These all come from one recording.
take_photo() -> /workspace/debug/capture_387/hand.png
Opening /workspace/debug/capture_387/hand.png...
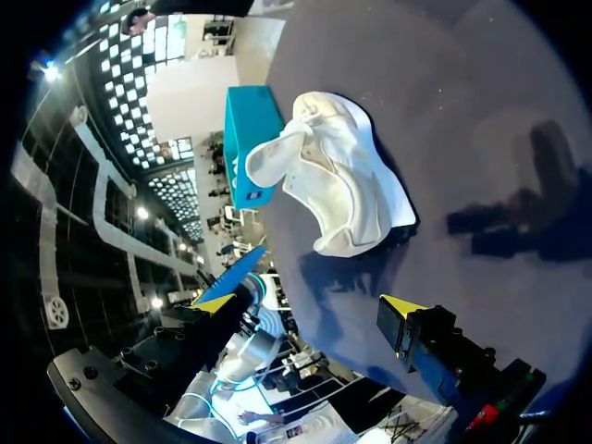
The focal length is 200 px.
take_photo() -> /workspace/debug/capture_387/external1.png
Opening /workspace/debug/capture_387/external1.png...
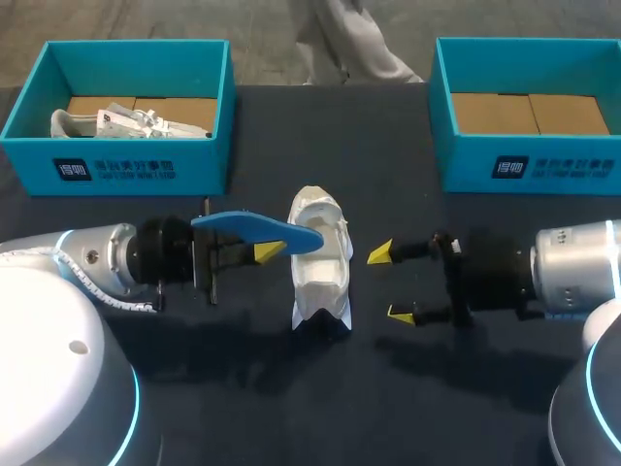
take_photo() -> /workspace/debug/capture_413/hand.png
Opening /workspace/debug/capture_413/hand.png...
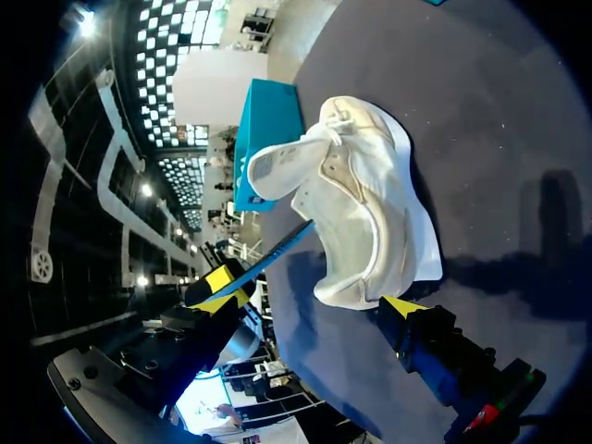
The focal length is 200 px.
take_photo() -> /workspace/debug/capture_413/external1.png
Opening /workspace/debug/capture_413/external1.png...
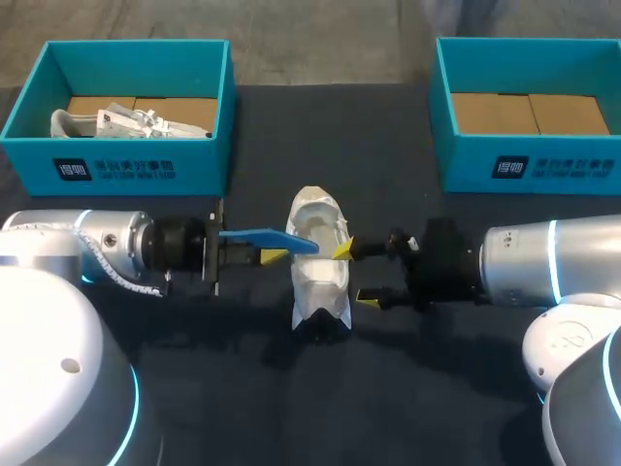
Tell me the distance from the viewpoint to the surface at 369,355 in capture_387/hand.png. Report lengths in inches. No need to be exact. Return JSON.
{"answer_in": 14}
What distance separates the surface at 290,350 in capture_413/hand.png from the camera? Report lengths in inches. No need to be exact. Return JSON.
{"answer_in": 24}
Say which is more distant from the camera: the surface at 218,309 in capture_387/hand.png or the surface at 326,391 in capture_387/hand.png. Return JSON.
{"answer": "surface at 326,391 in capture_387/hand.png"}
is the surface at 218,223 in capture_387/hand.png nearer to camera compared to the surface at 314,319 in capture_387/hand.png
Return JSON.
{"answer": false}
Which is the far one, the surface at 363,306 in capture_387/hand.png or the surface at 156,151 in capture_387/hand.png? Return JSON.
{"answer": "surface at 156,151 in capture_387/hand.png"}
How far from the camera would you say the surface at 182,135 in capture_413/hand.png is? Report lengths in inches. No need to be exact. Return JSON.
{"answer_in": 215}
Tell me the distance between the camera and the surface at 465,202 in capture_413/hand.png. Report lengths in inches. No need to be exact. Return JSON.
{"answer_in": 5}
